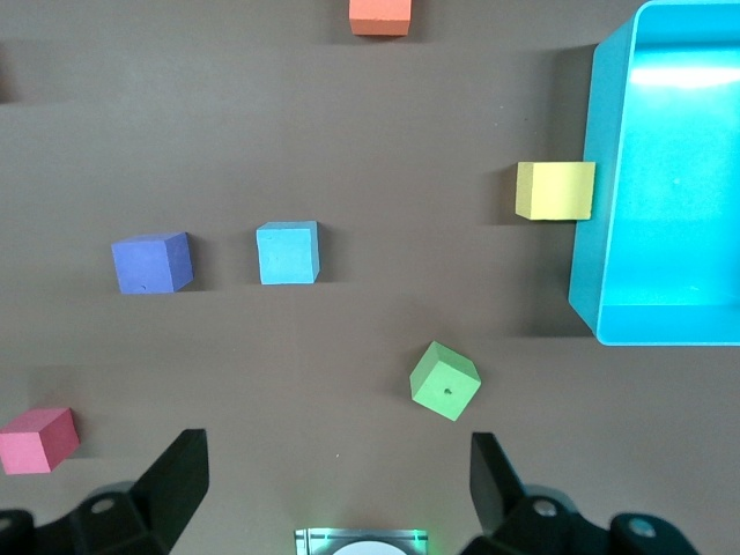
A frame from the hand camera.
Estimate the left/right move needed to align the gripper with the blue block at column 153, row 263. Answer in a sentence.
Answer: The lateral shift required before the jaws line up with the blue block at column 153, row 263 is 231 millimeters left.
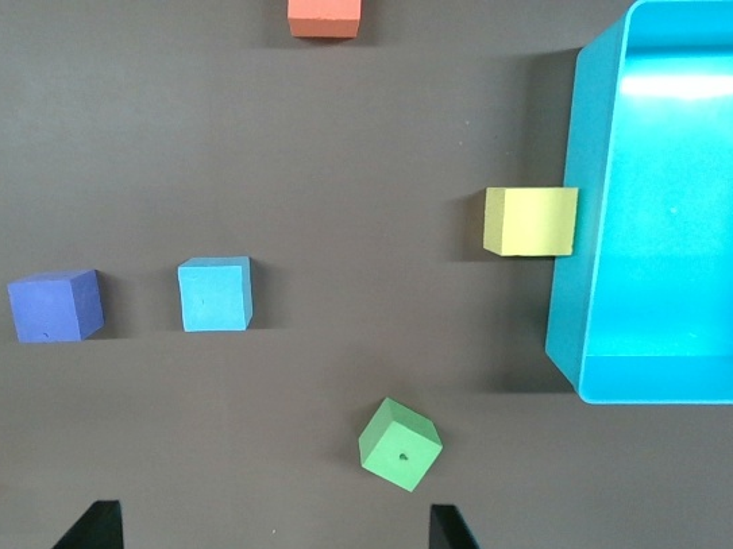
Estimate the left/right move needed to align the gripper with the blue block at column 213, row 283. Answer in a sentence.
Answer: The lateral shift required before the jaws line up with the blue block at column 213, row 283 is 79 millimeters left.
